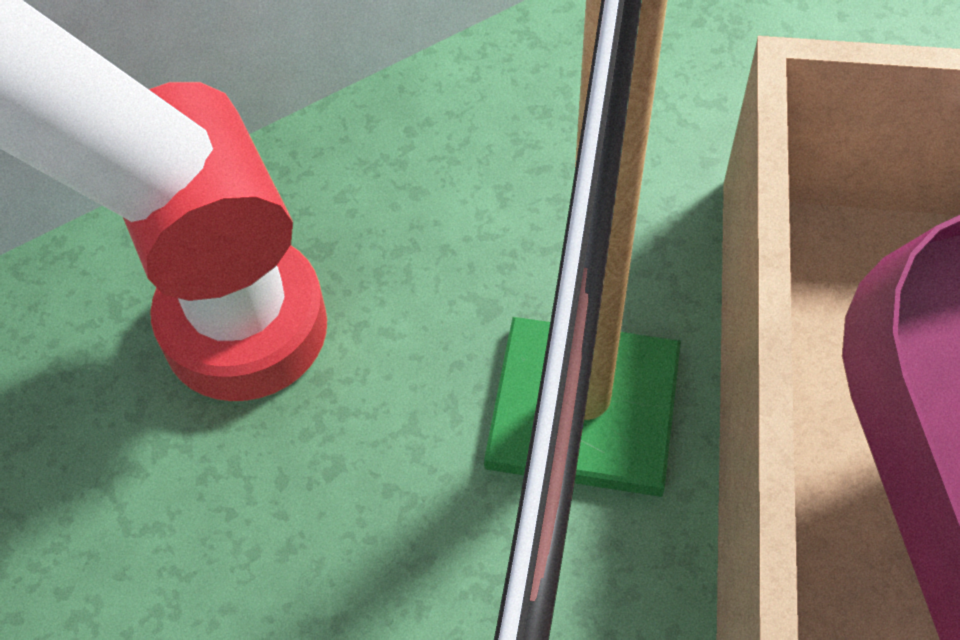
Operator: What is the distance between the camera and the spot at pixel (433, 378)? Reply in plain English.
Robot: That's 65.2 centimetres.
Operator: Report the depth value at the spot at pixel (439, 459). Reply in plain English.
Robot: That's 62.7 centimetres.
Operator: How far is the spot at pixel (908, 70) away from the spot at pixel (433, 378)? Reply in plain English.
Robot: Around 29.2 centimetres, point to point.
